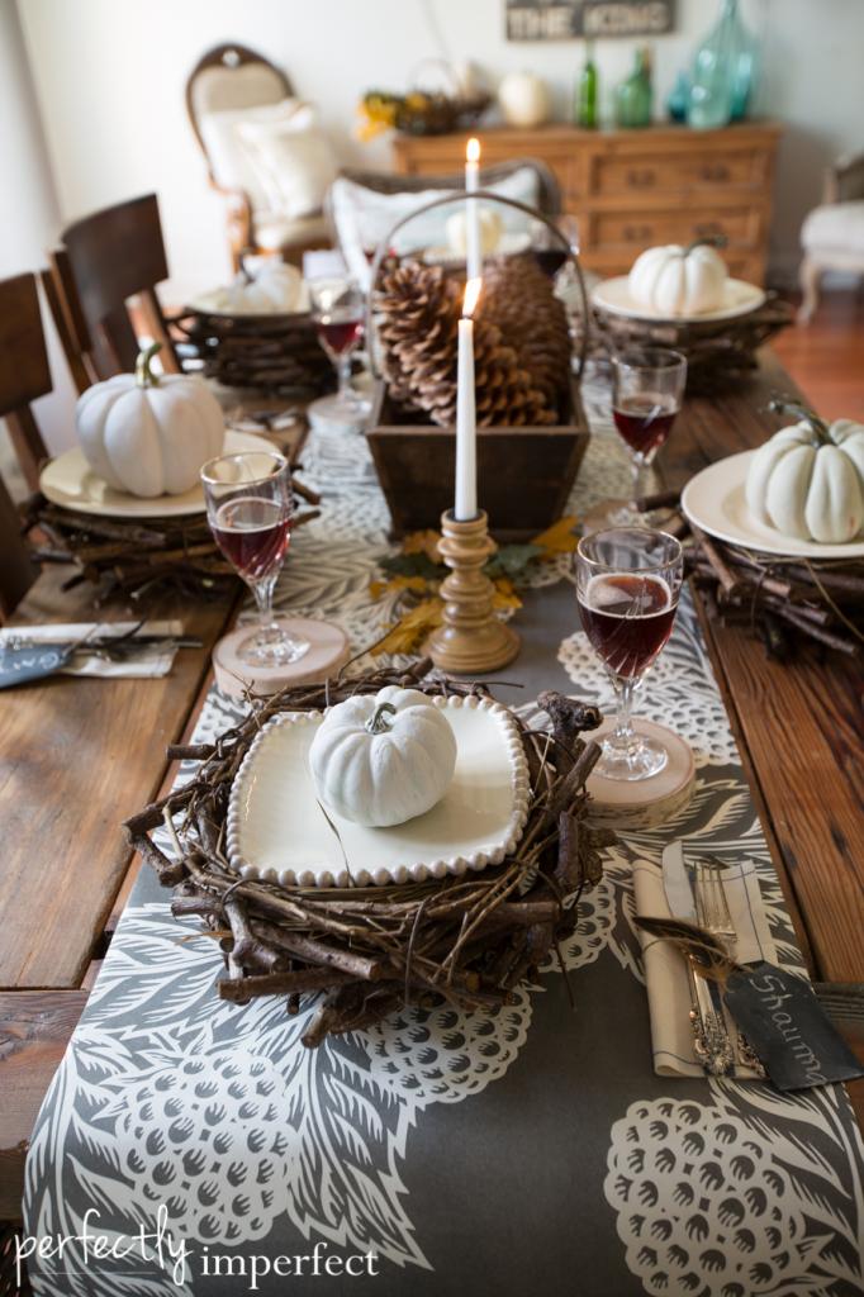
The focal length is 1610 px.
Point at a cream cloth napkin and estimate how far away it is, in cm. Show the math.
Location: (675, 967)
Edges: (667, 1075), (726, 868)
Size in pixels = sqrt((726 - 667)^2 + (1075 - 868)^2) = 215 px
Actual size ≈ 14.7 cm
Distance from the camera = focal length * actual size / size in pixels = 1610 * 14.7 / 215 = 110.1 cm
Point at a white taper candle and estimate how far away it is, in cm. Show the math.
Location: (468, 409)
Edges: (465, 521), (470, 279)
Size in pixels = sqrt((470 - 465)^2 + (521 - 279)^2) = 242 px
Actual size ≈ 20.0 cm
Distance from the camera = focal length * actual size / size in pixels = 1610 * 20.0 / 242 = 133.1 cm
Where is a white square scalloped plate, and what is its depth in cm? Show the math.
Location: (378, 854)
Edges: (227, 827), (526, 792)
Size in pixels = sqrt((526 - 227)^2 + (827 - 792)^2) = 301 px
Actual size ≈ 20.9 cm
Distance from the camera = focal length * actual size / size in pixels = 1610 * 20.9 / 301 = 111.8 cm
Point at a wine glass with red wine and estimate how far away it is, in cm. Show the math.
Location: (628, 628)
Edges: (628, 527), (628, 778)
Size in pixels = 778 - 527 = 251 px
Actual size ≈ 19.1 cm
Distance from the camera = focal length * actual size / size in pixels = 1610 * 19.1 / 251 = 122.5 cm
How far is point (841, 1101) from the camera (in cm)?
101.5
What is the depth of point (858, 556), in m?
1.41
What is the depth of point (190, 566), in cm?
157.8
